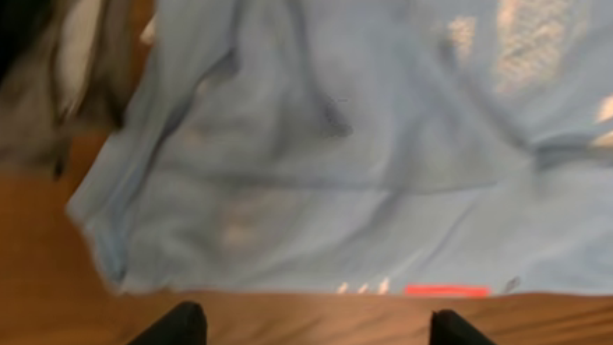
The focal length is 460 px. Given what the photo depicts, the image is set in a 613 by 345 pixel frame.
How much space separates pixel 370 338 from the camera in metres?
0.327

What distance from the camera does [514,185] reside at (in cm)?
29.0

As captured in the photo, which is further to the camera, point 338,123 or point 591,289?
point 591,289

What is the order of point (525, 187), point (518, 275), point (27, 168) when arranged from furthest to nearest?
point (518, 275) > point (525, 187) > point (27, 168)

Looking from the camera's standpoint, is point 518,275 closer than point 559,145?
No

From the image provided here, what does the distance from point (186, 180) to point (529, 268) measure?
240 mm

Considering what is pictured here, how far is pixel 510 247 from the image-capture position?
30.5 centimetres

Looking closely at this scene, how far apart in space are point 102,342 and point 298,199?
0.175 meters

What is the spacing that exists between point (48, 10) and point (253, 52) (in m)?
0.103

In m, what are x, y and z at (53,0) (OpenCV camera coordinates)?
(-0.121, -0.083, 0.219)

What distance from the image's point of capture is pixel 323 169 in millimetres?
285

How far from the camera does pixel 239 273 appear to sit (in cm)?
30.8

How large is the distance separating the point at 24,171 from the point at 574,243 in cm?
35.4

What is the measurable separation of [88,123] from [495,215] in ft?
0.836

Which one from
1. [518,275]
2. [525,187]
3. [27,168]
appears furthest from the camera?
[518,275]

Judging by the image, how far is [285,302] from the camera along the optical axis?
316 millimetres

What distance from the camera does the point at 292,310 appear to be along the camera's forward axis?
0.319m

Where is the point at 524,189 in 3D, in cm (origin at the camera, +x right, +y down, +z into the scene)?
(14.3, 1.1, 29.1)

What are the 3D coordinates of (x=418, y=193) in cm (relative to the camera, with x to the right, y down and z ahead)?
(7.2, 1.4, 29.1)

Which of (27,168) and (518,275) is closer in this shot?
(27,168)

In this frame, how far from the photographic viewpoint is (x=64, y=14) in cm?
22.6

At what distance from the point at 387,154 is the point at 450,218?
0.063 metres

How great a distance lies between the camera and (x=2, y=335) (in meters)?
0.321
